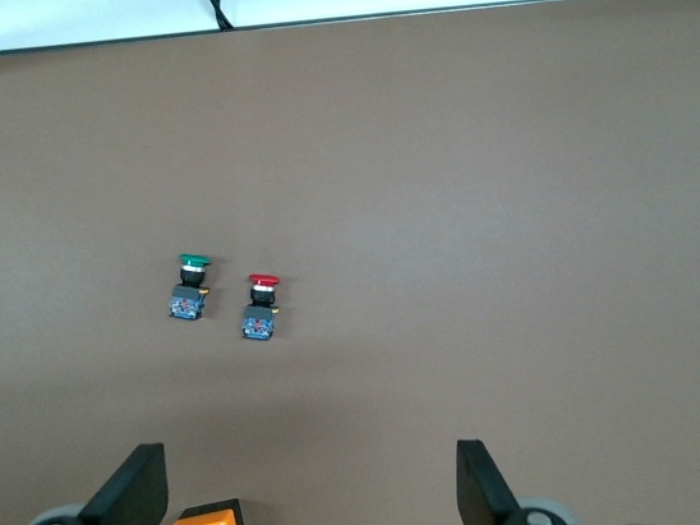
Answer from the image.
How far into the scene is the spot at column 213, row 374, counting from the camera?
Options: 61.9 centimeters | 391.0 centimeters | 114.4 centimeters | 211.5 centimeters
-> 61.9 centimeters
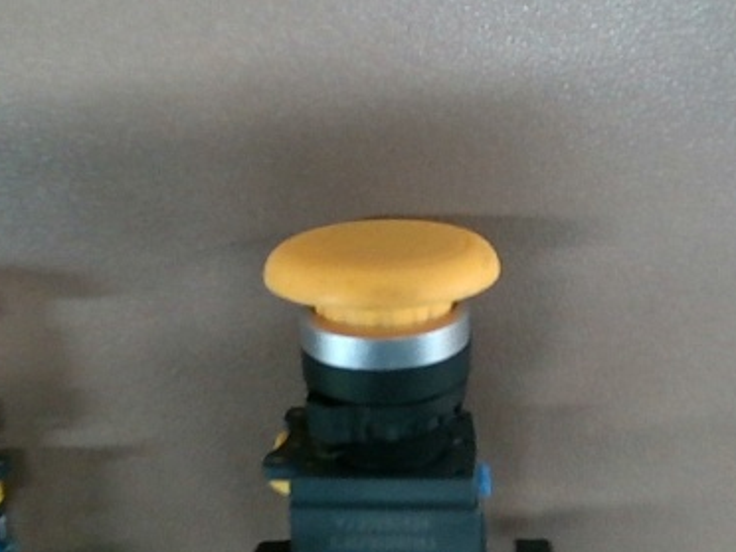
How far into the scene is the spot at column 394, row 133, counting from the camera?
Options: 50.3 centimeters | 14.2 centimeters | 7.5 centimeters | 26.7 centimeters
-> 14.2 centimeters
